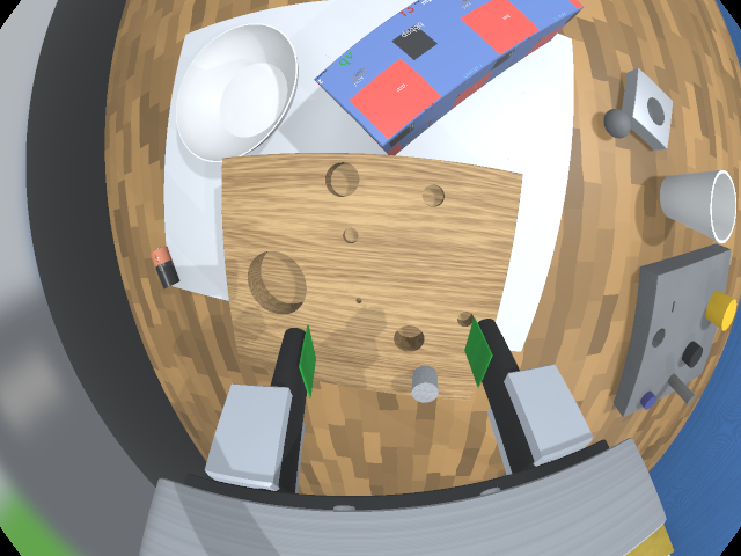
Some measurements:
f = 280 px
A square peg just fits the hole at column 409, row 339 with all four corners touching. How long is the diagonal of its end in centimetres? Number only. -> 2.2
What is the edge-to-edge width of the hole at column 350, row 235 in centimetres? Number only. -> 1.0
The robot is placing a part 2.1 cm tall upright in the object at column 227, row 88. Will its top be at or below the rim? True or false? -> true
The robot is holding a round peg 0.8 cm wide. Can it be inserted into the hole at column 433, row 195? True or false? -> true
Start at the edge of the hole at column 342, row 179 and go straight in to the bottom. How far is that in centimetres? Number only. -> 1.3
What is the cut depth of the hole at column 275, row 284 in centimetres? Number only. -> 2.1
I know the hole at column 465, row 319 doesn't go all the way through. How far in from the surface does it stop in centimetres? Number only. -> 1.0
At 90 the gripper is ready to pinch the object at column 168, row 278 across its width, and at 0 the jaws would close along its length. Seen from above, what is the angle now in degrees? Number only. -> 74
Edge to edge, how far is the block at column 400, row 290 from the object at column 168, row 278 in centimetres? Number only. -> 13.7
